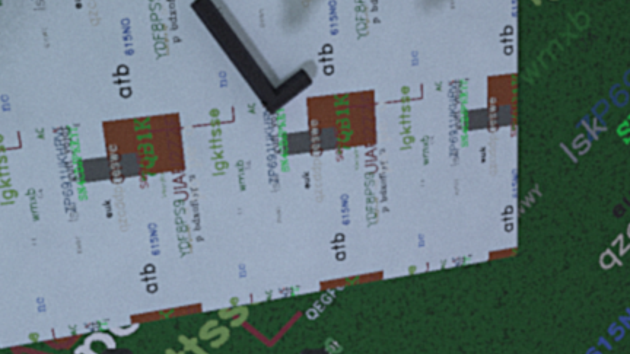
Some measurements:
- Find the depth of the hex key near (247, 60). (in inches) Tell me briefly.
- Looks like 7.7 in.
- Distance between the hex key near (247, 60) and the book near (159, 133) please
(in inches) Answer in a sentence.
- That's roughly 1.4 in.
- Measured from the camera, is the book near (159, 133) farther than the point at (292, 308)?
- No
- How far does the camera sit from the point at (623, 77) in inches? Answer in a sentence.
- It's 10.0 in away.
- Let me know the depth of the point at (166, 296). (in inches) Tell me briefly.
- About 8.4 in.
- Taking 20 in as the threshold, is the point at (410, 350) beyond it from the camera?
- No
